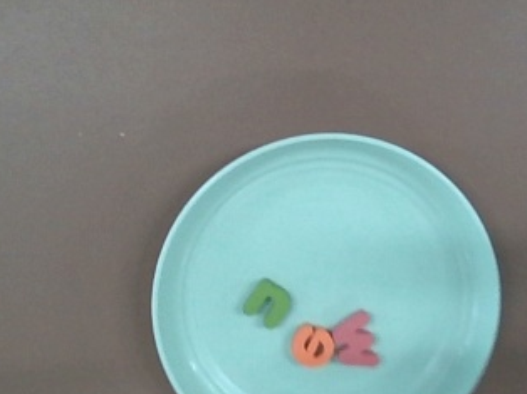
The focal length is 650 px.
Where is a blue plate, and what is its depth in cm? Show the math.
Location: (344, 218)
Endpoints: (153, 302), (499, 302)
Size in the image = 499 - 153 = 346 px
Physical size: about 19.8 cm
Depth = focal length * physical size / size in the image = 650 * 19.8 / 346 = 37.2 cm
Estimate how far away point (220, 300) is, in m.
0.384
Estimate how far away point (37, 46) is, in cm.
35.9
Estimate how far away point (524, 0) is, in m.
0.370
